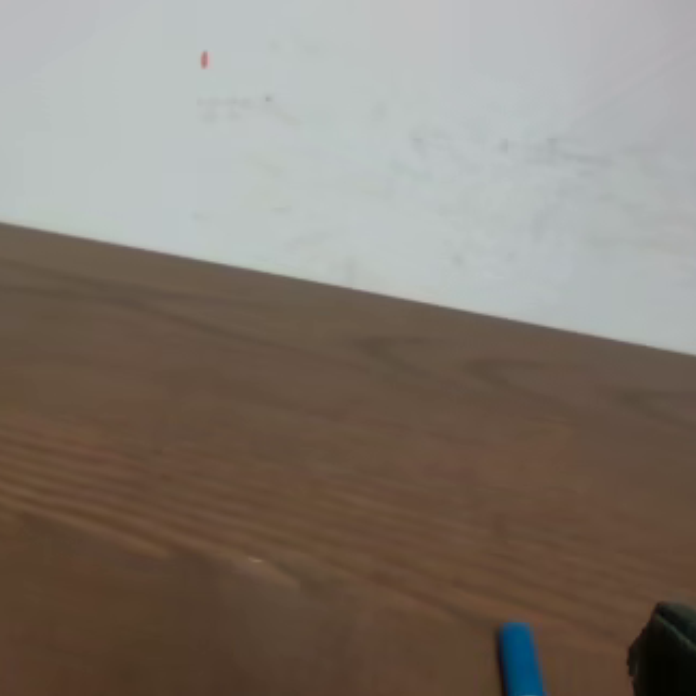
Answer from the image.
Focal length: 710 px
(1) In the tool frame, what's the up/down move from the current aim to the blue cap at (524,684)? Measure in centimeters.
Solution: 15.4 centimeters down in the wrist view.
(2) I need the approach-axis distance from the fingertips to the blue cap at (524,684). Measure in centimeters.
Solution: 12.7 centimeters more.
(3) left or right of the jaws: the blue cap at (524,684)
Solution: Looks like right.
